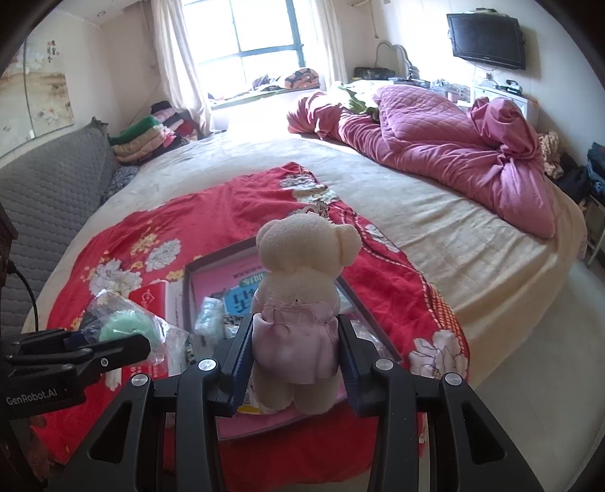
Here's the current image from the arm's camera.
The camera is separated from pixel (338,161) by 75 centimetres.
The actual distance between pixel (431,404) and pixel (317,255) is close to 8 centimetres.
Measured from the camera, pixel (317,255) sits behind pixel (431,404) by 5 centimetres.
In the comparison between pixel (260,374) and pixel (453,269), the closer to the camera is pixel (260,374).
